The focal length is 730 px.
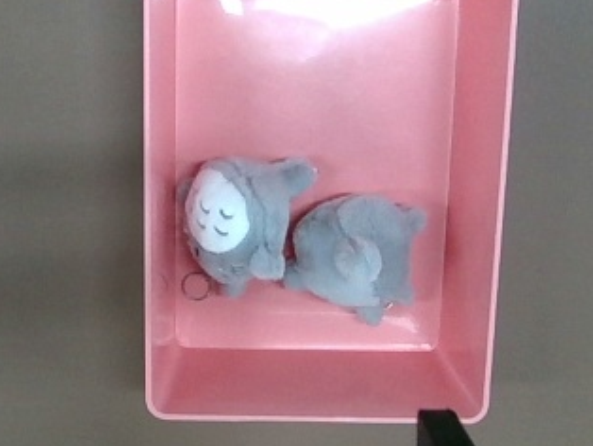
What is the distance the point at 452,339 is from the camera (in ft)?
1.952

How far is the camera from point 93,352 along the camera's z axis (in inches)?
24.18

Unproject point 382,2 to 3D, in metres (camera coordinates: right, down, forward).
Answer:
(0.066, -0.170, 0.557)

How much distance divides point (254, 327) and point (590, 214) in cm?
28.9

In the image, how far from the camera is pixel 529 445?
0.657m

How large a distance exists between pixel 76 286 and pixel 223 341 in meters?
0.130

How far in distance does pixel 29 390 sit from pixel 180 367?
0.140m

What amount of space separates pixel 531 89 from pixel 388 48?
119 mm

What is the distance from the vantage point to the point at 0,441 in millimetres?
629

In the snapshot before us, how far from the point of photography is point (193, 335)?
61.6 centimetres

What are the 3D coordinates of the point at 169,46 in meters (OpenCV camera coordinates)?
(-0.095, -0.132, 0.532)

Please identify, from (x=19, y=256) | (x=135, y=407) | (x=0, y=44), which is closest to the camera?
(x=0, y=44)

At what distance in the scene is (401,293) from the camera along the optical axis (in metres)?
0.569

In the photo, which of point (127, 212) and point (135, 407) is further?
point (135, 407)

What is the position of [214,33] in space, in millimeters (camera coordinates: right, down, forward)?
(-64, -148, 556)

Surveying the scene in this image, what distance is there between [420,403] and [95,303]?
269mm

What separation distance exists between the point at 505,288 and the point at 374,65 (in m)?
0.214

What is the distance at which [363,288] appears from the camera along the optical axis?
53.3cm

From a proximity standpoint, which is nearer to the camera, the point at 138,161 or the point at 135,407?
the point at 138,161

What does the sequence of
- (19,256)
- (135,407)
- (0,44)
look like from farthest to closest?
(135,407)
(19,256)
(0,44)

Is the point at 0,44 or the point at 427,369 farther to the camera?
the point at 427,369

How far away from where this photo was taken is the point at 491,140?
0.507 m

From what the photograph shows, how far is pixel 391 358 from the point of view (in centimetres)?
61.7
